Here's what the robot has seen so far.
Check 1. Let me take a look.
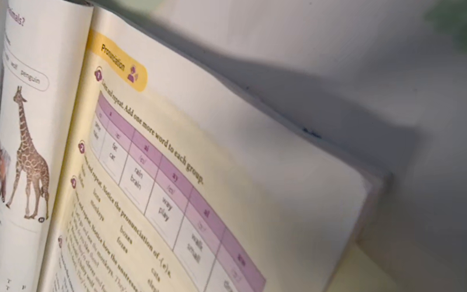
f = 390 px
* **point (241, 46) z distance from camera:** 13.9 cm
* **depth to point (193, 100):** 14.9 cm
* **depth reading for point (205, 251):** 14.6 cm
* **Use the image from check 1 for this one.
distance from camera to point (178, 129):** 15.4 cm
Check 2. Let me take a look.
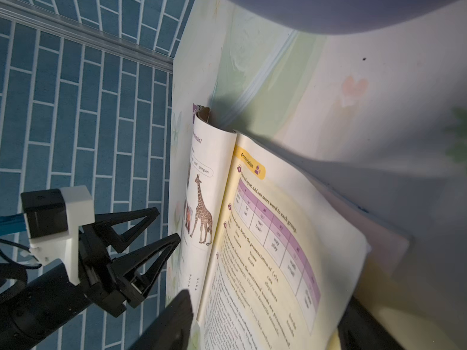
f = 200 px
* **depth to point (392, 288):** 8.4 cm
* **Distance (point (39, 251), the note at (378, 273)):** 27.9 cm
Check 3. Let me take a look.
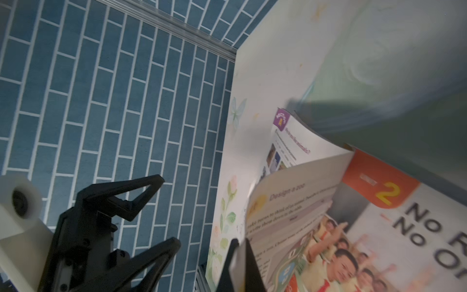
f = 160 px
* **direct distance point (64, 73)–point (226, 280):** 59.4 cm
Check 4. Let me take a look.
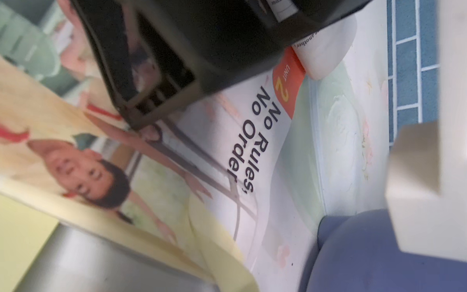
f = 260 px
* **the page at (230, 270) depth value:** 15.1 cm
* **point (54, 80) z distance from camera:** 9.7 cm
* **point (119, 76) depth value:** 9.5 cm
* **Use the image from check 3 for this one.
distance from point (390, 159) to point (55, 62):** 67.3 cm
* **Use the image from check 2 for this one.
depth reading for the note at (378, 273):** 8.9 cm
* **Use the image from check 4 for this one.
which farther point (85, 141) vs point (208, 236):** point (208, 236)
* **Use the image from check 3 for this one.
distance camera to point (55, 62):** 40.4 cm
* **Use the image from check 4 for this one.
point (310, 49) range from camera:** 19.7 cm
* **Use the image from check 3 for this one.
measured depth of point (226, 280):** 6.5 cm
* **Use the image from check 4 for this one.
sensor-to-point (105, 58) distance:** 8.7 cm
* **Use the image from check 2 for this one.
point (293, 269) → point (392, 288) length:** 5.7 cm
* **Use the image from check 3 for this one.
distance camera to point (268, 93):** 34.9 cm
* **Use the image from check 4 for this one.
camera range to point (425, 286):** 13.4 cm
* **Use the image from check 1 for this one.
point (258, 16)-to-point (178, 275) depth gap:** 2.1 cm
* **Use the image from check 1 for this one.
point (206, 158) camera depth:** 14.5 cm
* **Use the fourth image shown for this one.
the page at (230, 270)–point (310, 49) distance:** 15.5 cm
